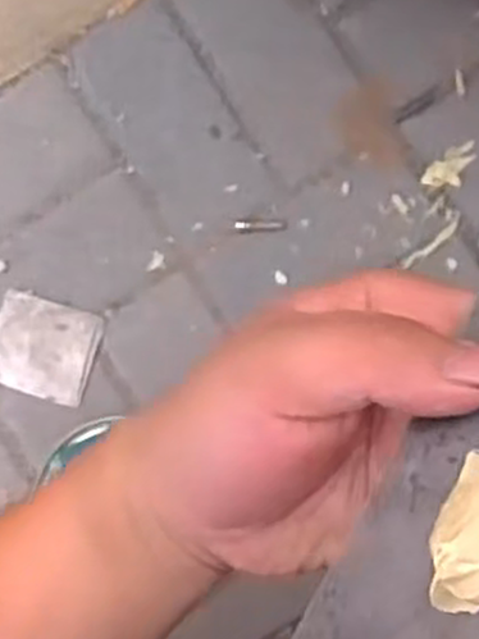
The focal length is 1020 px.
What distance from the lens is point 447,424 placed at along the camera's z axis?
25.1 centimetres

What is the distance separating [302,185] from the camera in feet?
2.744

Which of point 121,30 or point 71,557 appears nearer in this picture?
point 71,557

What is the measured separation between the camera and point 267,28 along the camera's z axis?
2.778ft

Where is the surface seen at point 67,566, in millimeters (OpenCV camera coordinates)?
(-53, 76, 309)

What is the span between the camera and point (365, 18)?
841 mm

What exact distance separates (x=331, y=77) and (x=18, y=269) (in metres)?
0.294

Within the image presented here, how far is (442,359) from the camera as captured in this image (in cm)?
24.2

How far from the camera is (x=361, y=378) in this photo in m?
0.247

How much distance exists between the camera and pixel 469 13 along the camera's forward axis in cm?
83.8

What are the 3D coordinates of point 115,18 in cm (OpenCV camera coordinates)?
(-9.7, -23.6, 85.0)

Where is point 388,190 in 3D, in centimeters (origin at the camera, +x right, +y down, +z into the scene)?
(11.9, -10.1, 82.4)

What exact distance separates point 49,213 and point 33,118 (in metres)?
0.075

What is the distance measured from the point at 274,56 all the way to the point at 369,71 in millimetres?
77

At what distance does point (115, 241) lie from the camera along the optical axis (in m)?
0.844

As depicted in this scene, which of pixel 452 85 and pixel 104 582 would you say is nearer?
pixel 104 582

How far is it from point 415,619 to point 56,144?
26.64 inches

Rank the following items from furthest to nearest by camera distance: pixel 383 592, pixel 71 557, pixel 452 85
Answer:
pixel 452 85
pixel 71 557
pixel 383 592

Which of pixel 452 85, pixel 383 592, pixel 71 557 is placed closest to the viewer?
pixel 383 592

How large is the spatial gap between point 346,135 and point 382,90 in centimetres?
4.5

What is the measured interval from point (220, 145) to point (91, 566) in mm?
577

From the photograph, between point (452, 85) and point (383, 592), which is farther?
point (452, 85)

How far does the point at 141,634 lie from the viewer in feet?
1.057
